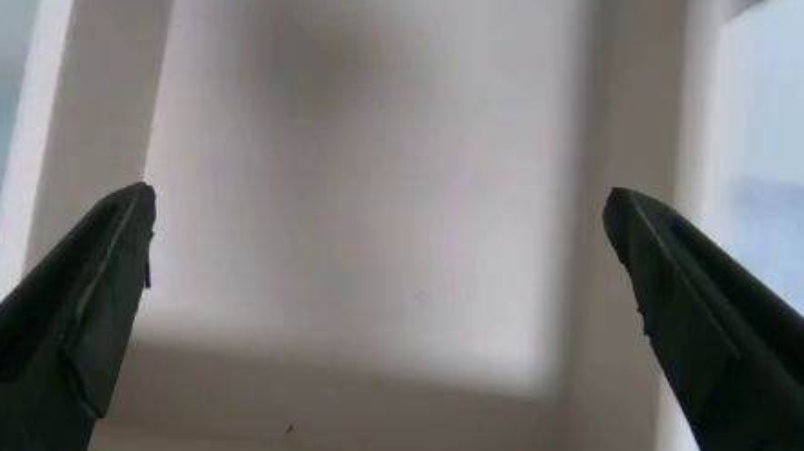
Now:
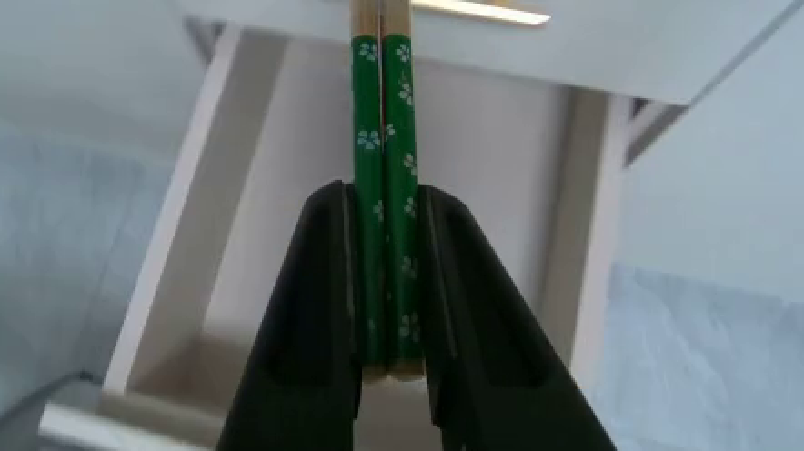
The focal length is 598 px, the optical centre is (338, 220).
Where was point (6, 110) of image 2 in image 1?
out of view
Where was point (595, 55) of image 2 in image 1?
out of view
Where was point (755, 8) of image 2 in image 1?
out of view
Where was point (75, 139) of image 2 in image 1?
out of view
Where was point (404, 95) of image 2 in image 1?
moved
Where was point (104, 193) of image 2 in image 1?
out of view
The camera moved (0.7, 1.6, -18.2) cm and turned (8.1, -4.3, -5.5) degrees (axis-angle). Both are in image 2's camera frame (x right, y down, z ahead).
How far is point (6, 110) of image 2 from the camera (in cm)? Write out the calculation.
Match in image 1: out of view, so can't triangulate
Depth by eye ≈ 87.4 cm
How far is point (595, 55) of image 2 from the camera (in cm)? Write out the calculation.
Match in image 1: out of view, so can't triangulate
Depth by eye ≈ 43.3 cm
